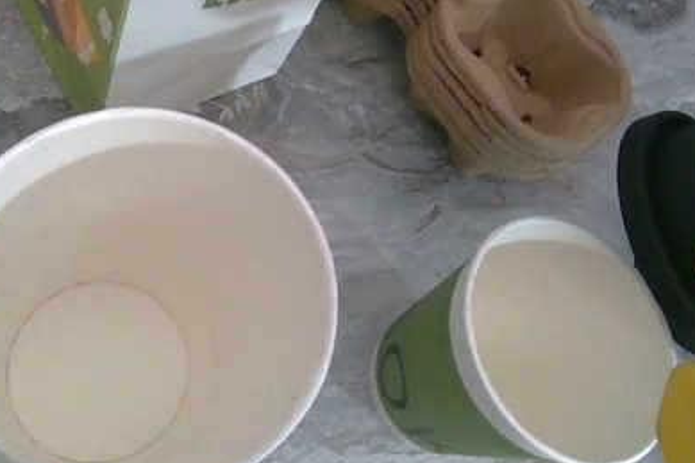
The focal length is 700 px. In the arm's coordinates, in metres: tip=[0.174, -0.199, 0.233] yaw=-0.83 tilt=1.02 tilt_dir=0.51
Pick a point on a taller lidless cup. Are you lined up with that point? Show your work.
Taller lidless cup: pixel (131, 301)
Where the gripper would land if lowered vertically: (202, 457)
Gap right in the picture ≈ -0.008 m
Gap up in the picture ≈ 0.063 m
Picture right, in the arm's axes = (cos(yaw), sin(yaw)) = (cos(-0.83), sin(-0.83)) = (0.675, -0.738)
Picture up, in the arm's axes = (-sin(yaw), cos(yaw)) = (0.738, 0.675)
Move = gap right · picture right + gap up · picture up = -0.008 · (0.675, -0.738) + 0.063 · (0.738, 0.675) = (0.041, 0.048) m
Goal = tip + move = (0.174, -0.199) + (0.041, 0.048) = (0.215, -0.151) m
Distance to move = √(0.041² + 0.048²) = 0.063 m
Lined up (within 0.02 m)? 0.063 ≥ 0.02, so no
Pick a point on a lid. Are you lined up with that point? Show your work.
Lid: pixel (694, 229)
Where the gripper would land if lowered vertically: (202, 457)
Gap right in the picture ≈ 0.143 m
Gap up in the picture ≈ 0.067 m
Picture right, in the arm's axes = (cos(yaw), sin(yaw)) = (cos(-0.83), sin(-0.83)) = (0.675, -0.738)
Picture up, in the arm's axes = (-sin(yaw), cos(yaw)) = (0.738, 0.675)
Move = gap right · picture right + gap up · picture up = 0.143 · (0.675, -0.738) + 0.067 · (0.738, 0.675) = (0.146, -0.060) m
Goal = tip + move = (0.174, -0.199) + (0.146, -0.060) = (0.320, -0.259) m
Distance to move = √(0.146² + (-0.060)²) = 0.158 m
Lined up (within 0.02 m)? 0.158 ≥ 0.02, so no
